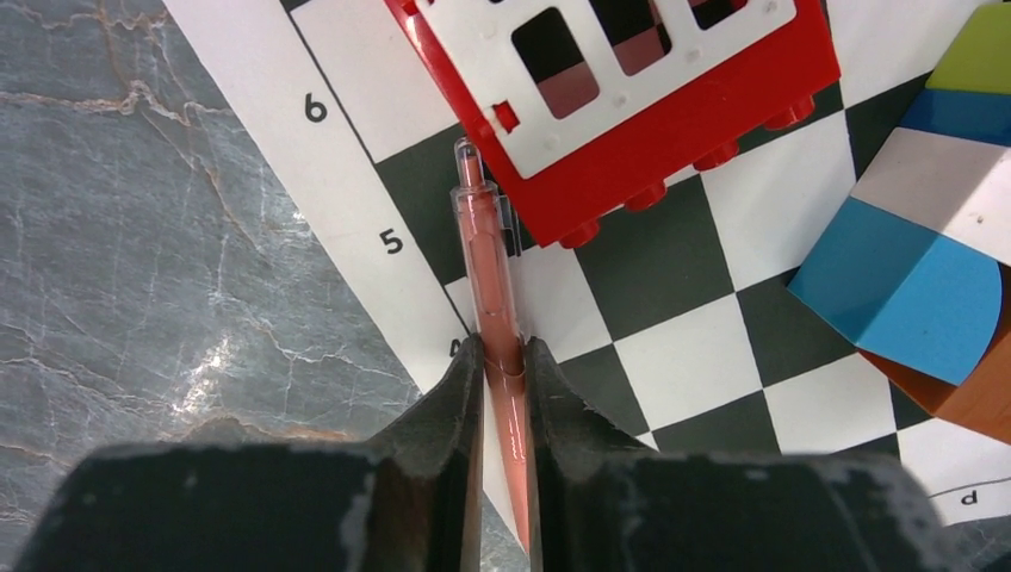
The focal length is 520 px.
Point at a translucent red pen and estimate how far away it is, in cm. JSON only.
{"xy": [475, 196], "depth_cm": 12.5}
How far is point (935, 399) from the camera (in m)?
0.13
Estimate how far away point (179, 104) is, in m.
0.12
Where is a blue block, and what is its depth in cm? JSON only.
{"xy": [893, 283], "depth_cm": 11.3}
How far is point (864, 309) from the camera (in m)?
0.12
